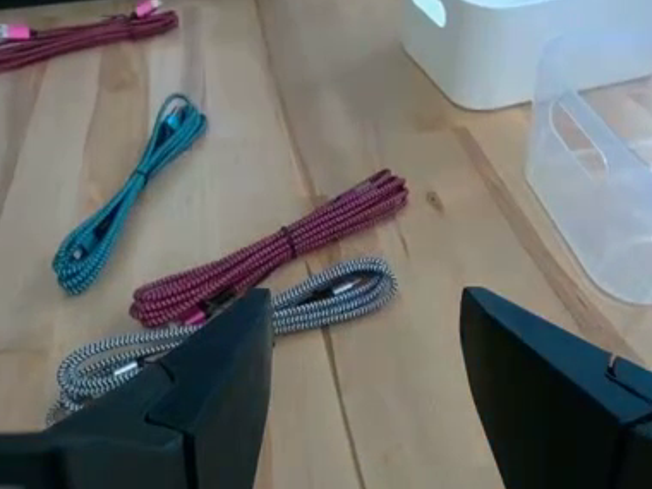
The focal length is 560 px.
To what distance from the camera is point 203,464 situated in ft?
0.203

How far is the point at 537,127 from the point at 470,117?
0.263 ft

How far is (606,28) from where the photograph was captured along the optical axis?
37.4 cm

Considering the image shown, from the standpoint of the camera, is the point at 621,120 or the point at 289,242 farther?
the point at 621,120

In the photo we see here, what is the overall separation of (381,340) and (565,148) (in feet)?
0.464

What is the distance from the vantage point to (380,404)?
0.247 meters

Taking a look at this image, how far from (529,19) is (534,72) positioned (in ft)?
0.150

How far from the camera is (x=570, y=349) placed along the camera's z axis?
8.0cm

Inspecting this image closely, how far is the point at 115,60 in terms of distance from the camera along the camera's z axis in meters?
0.463

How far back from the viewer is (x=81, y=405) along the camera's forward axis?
245 mm

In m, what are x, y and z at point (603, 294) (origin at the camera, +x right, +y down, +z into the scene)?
(0.141, 0.025, 0.284)

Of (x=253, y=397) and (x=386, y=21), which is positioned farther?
(x=386, y=21)

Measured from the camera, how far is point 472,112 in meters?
0.398

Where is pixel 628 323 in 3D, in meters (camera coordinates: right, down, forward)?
(0.147, 0.038, 0.271)

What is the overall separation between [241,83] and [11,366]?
26.2cm

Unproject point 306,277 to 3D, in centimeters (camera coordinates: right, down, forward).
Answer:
(-1.0, 1.7, 29.6)

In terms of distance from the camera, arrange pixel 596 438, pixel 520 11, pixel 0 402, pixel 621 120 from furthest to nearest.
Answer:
pixel 621 120
pixel 520 11
pixel 0 402
pixel 596 438

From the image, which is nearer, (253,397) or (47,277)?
(253,397)

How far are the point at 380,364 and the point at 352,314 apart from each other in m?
0.028

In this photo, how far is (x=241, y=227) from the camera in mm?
323

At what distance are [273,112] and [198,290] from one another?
17.4 centimetres

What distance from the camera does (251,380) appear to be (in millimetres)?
85

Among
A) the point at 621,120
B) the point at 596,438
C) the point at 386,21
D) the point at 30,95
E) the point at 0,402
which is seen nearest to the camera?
the point at 596,438
